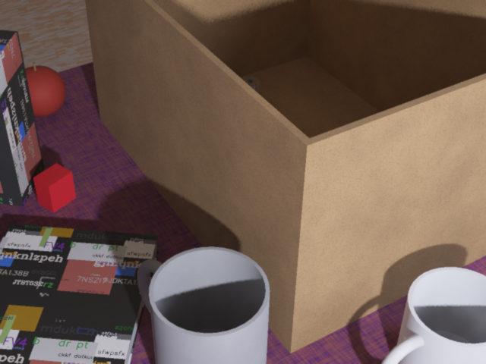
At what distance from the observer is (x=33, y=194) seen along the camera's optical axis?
2.655ft

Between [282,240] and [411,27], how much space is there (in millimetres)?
350

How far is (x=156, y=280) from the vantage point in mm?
584

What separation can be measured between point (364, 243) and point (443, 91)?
13.7 centimetres

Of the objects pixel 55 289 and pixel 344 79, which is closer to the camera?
pixel 55 289

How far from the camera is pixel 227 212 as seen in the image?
671 millimetres

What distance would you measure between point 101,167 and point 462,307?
0.41m

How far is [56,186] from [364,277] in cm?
32.4

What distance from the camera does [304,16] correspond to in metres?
0.99

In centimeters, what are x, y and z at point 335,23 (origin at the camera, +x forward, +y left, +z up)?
(94.9, -11.3, 19.5)

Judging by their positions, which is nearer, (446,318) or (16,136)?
(446,318)

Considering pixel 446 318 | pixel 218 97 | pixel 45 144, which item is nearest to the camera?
pixel 218 97

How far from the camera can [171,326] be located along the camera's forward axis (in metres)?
0.55

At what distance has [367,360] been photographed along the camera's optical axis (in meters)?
0.65

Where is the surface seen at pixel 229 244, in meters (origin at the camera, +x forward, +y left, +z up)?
(0.691, 0.012, -0.056)

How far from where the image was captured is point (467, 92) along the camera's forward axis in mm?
578

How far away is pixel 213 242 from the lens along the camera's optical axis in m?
0.72
